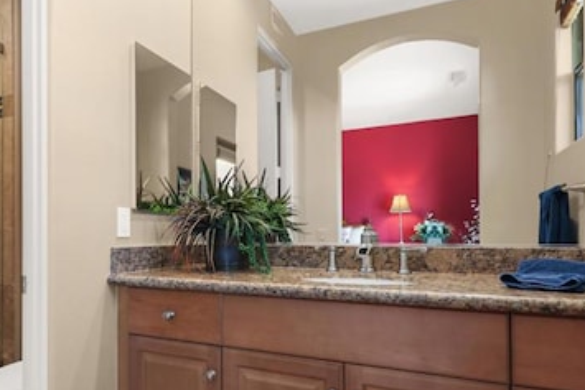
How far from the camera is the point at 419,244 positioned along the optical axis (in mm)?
1762

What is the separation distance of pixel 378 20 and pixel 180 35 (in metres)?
0.83

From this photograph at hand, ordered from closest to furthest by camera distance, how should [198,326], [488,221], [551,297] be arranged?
[551,297], [198,326], [488,221]

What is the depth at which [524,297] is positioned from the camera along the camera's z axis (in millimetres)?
1084

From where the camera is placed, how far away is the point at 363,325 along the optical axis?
118 cm

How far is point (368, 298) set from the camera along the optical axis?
45.8 inches

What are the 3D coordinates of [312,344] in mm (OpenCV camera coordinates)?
(47, 429, 1217)

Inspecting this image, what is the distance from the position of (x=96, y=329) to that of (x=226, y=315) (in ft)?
1.55

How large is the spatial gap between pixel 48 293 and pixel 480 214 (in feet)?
4.97

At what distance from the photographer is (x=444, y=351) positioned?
111 centimetres

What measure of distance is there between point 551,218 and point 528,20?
70cm

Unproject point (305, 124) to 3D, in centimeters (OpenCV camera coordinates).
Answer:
(4, -31, 197)

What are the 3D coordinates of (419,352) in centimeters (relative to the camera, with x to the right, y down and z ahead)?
(31, 40, 113)

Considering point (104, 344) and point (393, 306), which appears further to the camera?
point (104, 344)

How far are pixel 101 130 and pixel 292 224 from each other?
0.90 m

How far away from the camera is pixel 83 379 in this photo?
1.28 meters

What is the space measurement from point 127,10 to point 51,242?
946 mm

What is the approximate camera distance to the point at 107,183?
4.76ft

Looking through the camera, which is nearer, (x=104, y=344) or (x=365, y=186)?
(x=104, y=344)

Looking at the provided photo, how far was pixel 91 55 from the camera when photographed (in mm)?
1408

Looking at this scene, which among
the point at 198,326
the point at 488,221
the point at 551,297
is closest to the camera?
the point at 551,297

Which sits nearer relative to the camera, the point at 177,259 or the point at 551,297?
the point at 551,297

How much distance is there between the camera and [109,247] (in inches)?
56.8
